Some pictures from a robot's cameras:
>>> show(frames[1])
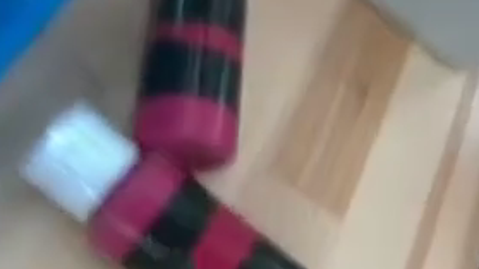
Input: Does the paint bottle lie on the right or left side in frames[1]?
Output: left
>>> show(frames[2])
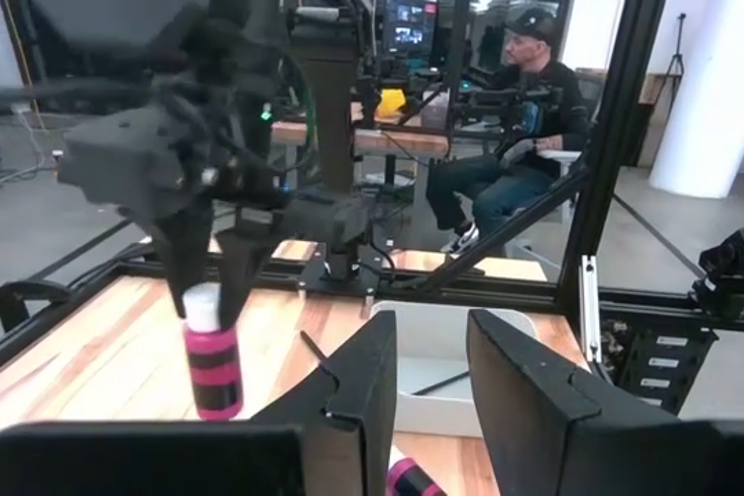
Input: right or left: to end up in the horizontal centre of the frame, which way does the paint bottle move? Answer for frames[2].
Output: right
